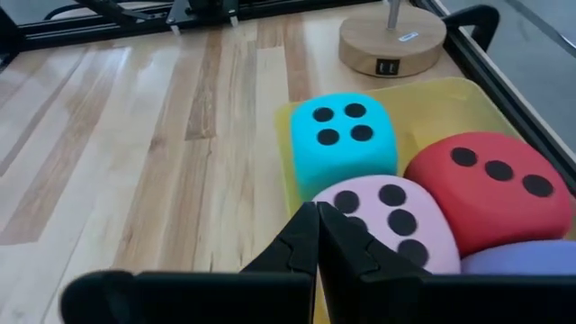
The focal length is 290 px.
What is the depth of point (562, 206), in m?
0.17
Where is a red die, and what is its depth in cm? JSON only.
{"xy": [495, 184], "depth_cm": 18.2}
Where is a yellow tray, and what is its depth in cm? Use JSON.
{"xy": [441, 108], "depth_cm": 34.0}
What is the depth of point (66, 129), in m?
0.39
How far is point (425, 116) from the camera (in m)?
0.34
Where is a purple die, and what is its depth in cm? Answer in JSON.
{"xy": [536, 256], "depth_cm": 15.9}
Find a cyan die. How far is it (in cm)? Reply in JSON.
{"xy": [340, 125], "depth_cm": 22.7}
